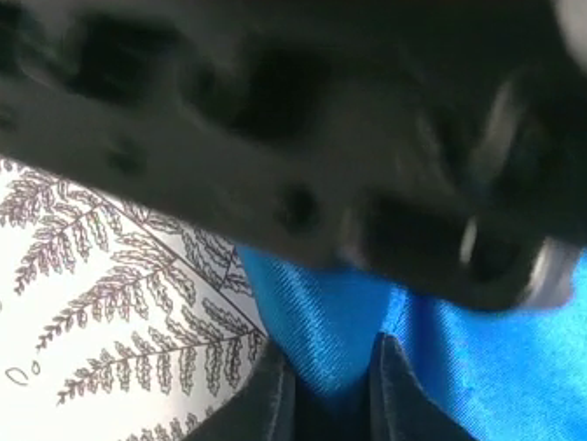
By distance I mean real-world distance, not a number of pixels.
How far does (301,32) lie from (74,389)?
126mm

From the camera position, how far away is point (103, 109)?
0.066 meters

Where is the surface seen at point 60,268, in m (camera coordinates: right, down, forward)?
(-0.050, 0.011, 0.150)

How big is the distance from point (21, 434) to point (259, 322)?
5.8cm

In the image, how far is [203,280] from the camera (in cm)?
15.1

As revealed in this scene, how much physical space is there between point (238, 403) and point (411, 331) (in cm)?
6.0

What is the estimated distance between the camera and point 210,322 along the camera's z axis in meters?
0.152

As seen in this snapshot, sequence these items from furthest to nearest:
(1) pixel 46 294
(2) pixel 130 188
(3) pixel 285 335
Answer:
(1) pixel 46 294 → (3) pixel 285 335 → (2) pixel 130 188

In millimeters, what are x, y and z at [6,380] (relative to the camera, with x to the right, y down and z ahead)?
(-62, 35, 151)

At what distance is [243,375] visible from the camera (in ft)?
0.502

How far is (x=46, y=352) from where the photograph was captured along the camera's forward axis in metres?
0.151

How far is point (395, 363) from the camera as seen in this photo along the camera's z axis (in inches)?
4.82

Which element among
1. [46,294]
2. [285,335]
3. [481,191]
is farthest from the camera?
[46,294]

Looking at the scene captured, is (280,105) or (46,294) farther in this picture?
(46,294)

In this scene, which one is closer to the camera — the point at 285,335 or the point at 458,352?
the point at 285,335

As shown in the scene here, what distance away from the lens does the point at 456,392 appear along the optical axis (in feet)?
0.509

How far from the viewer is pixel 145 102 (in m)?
0.063

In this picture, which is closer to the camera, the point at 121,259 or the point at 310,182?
the point at 310,182

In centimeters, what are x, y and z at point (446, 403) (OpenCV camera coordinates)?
(3.6, 4.2, 15.5)

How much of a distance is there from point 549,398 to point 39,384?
116 mm

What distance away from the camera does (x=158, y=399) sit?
153mm

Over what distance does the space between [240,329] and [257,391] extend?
0.045 meters
